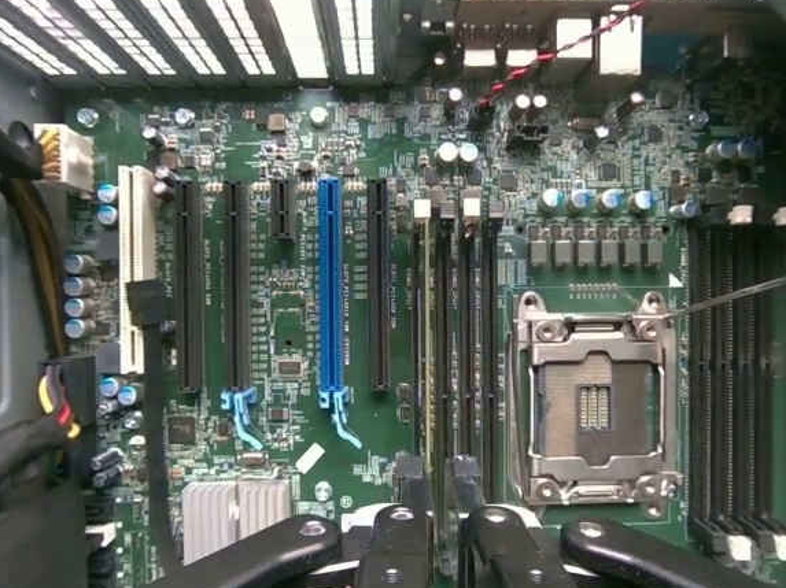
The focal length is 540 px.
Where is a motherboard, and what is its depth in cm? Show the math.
Pixel: (353, 285)
Edges: (70, 337), (782, 321)
Apparent span = √((782 − 70)² + (337 − 321)²) = 712 px
Physical span ≈ 31.4 cm
Distance from the camera = focal length × physical span ÷ apparent span = 540 × 31.4 ÷ 712 = 23.8 cm
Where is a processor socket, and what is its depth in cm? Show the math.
Pixel: (593, 429)
Edges: (595, 314), (595, 502)
Apparent span = 502 − 314 = 188 px
Physical span ≈ 8.3 cm
Distance from the camera = focal length × physical span ÷ apparent span = 540 × 8.3 ÷ 188 = 23.8 cm
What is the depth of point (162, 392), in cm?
23.2
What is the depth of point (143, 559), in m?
0.236
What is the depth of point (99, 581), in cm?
22.9
